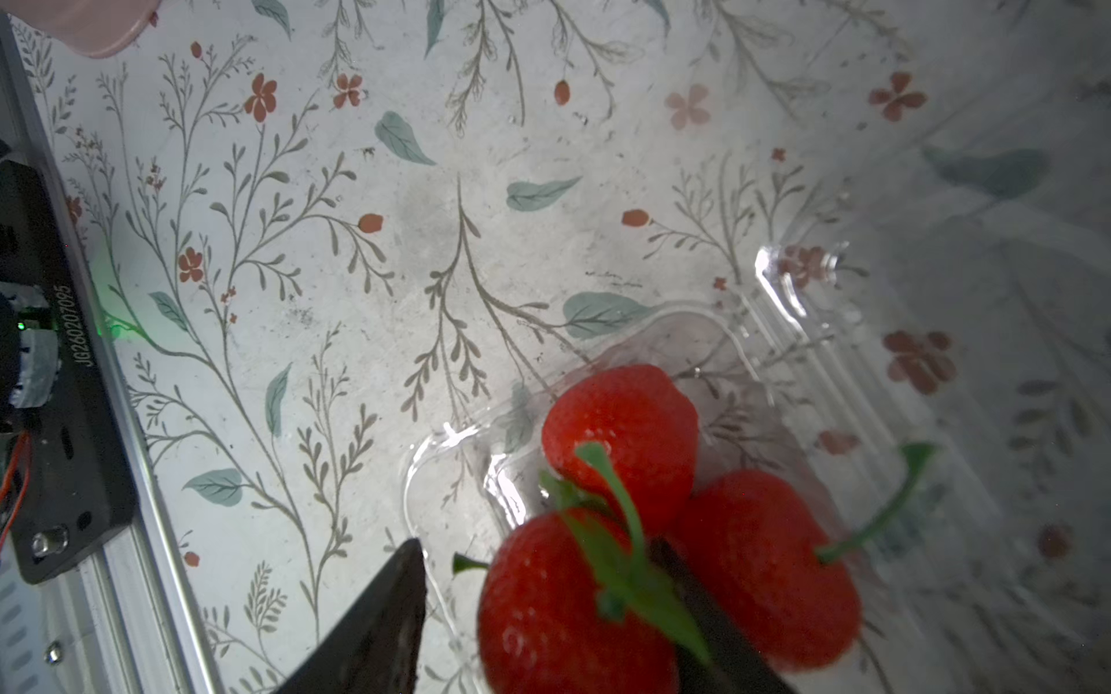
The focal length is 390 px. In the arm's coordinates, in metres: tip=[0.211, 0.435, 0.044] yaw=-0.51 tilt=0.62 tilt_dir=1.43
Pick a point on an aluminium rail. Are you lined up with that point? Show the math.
Aluminium rail: pixel (137, 542)
Going straight down, the gripper lands at: (540, 562)
Error right in the image ≈ -0.197 m
Error up in the image ≈ -0.028 m (as if seen from straight overhead; perspective puts the point's pixel above the landing spot)
Image right, in the arm's axes = (cos(yaw), sin(yaw)) = (cos(-0.51), sin(-0.51)) = (0.873, -0.488)
Image up, in the arm's axes = (-sin(yaw), cos(yaw)) = (0.488, 0.873)
Move = error right · image right + error up · image up = -0.197 · (0.873, -0.488) + (-0.028) · (0.488, 0.873) = (-0.186, 0.072) m
Target = tip + move = (0.211, 0.435) + (-0.186, 0.072) = (0.025, 0.507) m
Length of the move = √((-0.186)² + 0.072²) = 0.199 m
Lined up (within 0.02 m)? 0.199 ≥ 0.02, so no
